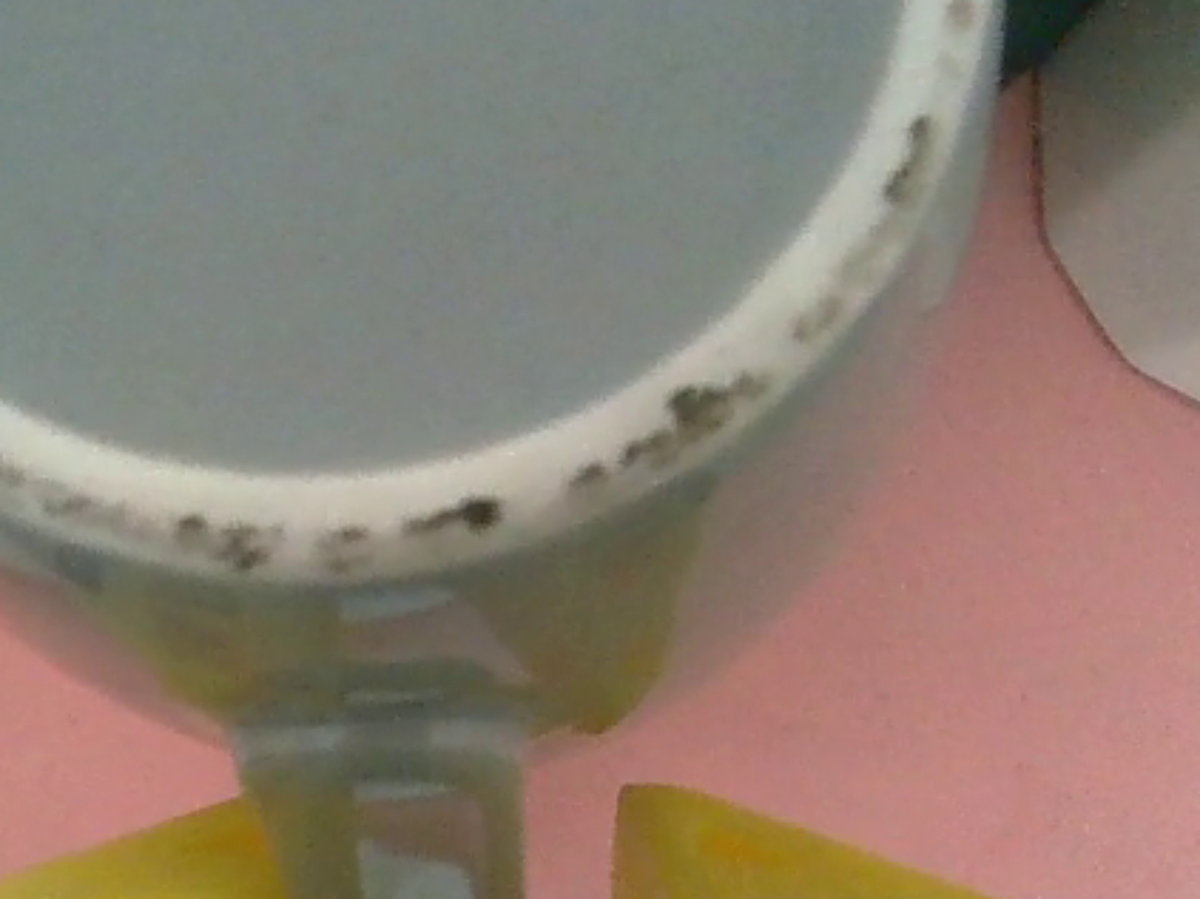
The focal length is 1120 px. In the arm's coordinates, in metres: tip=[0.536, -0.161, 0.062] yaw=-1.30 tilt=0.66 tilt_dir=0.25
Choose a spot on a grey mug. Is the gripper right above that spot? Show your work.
Grey mug: pixel (342, 243)
Where the gripper would land: (487, 840)
Error right in the picture ≈ -0.007 m
Error up in the picture ≈ 0.032 m
Picture right, in the arm's axes = (cos(yaw), sin(yaw)) = (cos(-1.30), sin(-1.30)) = (0.267, -0.964)
Picture up, in the arm's axes = (-sin(yaw), cos(yaw)) = (0.964, 0.267)
Move = error right × picture right + error up × picture up = -0.007 × (0.267, -0.964) + 0.032 × (0.964, 0.267) = (0.029, 0.015) m
Target = tip + move = (0.536, -0.161) + (0.029, 0.015) = (0.565, -0.146) m
Distance to move = √(0.029² + 0.015²) = 0.033 m
Lined up (within 0.02 m)? 0.033 ≥ 0.02, so no
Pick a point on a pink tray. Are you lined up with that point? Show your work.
Pink tray: pixel (1050, 672)
Where the gripper would land: (487, 840)
Error right in the picture ≈ 0.071 m
Error up in the picture ≈ 0.014 m
Picture right, in the arm's axes = (cos(yaw), sin(yaw)) = (cos(-1.30), sin(-1.30)) = (0.267, -0.964)
Picture up, in the arm's axes = (-sin(yaw), cos(yaw)) = (0.964, 0.267)
Move = error right × picture right + error up × picture up = 0.071 × (0.267, -0.964) + 0.014 × (0.964, 0.267) = (0.032, -0.065) m
Target = tip + move = (0.536, -0.161) + (0.032, -0.065) = (0.568, -0.226) m
Distance to move = √(0.032² + (-0.065)²) = 0.072 m
Lined up (within 0.02 m)? 0.072 ≥ 0.02, so no
